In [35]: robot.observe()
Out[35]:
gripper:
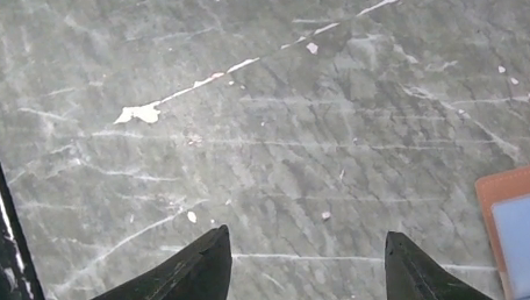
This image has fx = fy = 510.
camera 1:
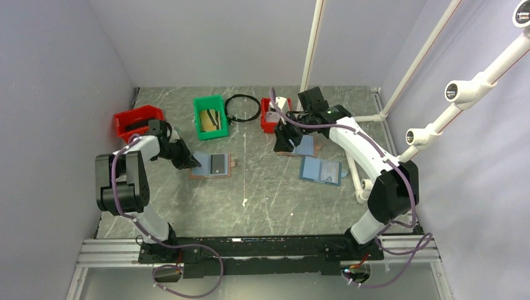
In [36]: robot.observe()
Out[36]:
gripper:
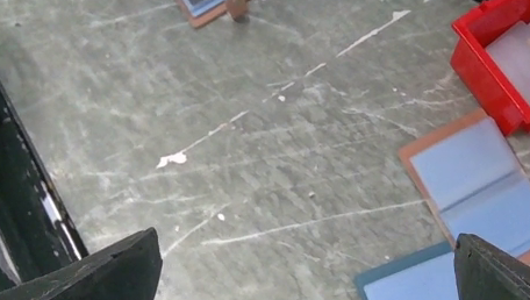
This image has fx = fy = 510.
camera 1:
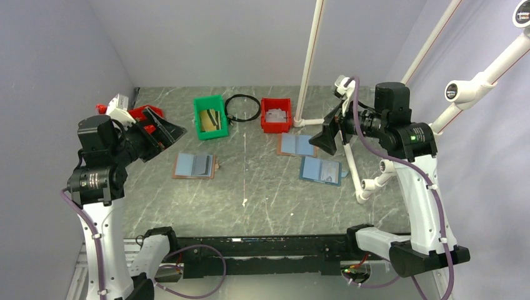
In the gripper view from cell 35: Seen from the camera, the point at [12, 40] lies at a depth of 16.2 inches.
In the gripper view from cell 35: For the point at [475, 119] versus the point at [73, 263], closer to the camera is the point at [475, 119].
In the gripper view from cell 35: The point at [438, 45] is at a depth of 12.4 inches.
